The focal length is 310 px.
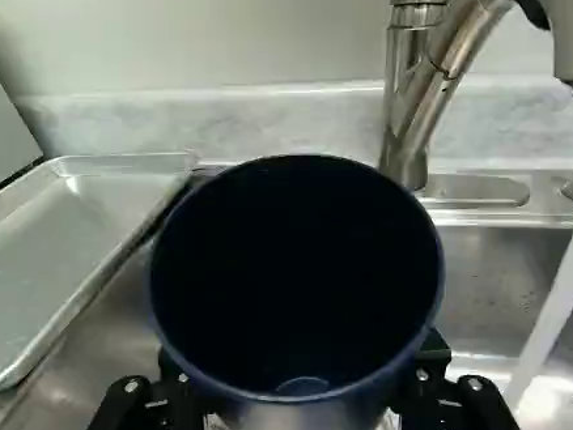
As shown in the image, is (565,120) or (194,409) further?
(565,120)

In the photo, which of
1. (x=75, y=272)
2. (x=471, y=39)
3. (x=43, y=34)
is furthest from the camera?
(x=43, y=34)

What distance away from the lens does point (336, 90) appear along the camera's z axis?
37.3cm

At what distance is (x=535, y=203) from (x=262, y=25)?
0.346 m

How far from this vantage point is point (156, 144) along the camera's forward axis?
1.463ft

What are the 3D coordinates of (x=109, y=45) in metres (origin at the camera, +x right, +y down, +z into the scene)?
(-0.220, -0.210, 0.411)

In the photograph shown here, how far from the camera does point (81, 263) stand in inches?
11.82

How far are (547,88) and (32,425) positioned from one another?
539 millimetres

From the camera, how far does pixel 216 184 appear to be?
118 mm

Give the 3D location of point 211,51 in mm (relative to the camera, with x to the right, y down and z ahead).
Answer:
(-90, -195, 394)

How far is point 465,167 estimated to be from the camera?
0.367m

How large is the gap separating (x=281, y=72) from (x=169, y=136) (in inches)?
6.79

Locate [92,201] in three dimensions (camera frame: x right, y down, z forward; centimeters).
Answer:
(-24.1, -1.5, 39.6)

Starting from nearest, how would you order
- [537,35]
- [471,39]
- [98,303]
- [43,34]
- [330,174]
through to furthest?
[330,174], [471,39], [98,303], [537,35], [43,34]

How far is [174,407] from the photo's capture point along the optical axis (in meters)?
0.107

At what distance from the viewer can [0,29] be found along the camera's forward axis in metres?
0.423

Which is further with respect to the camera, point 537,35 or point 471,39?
point 537,35

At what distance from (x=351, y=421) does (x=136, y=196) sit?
0.376m

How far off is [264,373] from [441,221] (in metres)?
0.221

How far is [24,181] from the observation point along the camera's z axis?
0.414 meters

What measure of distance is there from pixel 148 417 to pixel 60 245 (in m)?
0.290

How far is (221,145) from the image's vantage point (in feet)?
1.406

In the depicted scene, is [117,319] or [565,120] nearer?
[117,319]
